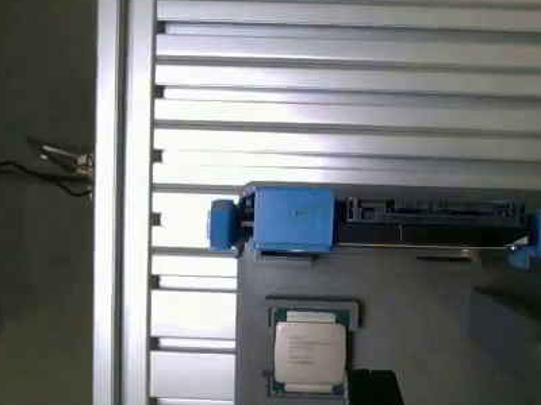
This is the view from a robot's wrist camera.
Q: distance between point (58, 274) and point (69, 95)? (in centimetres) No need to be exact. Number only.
40
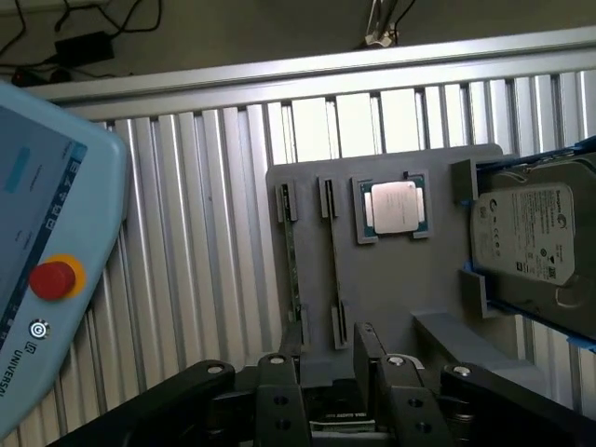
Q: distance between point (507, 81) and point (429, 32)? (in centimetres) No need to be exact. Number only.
92
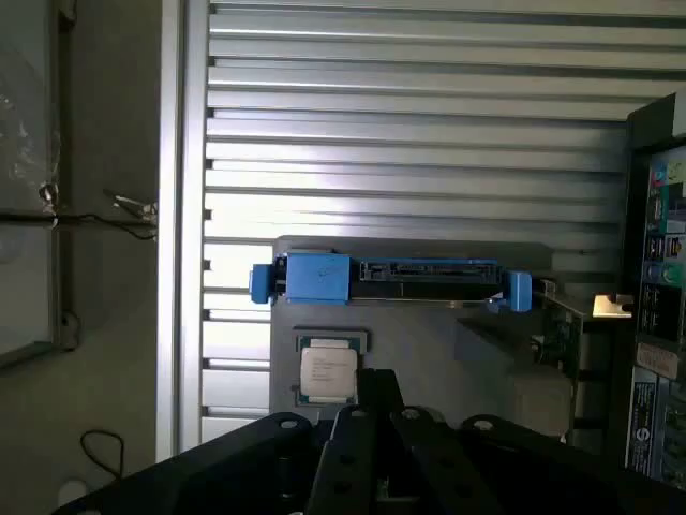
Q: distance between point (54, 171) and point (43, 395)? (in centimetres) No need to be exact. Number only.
65
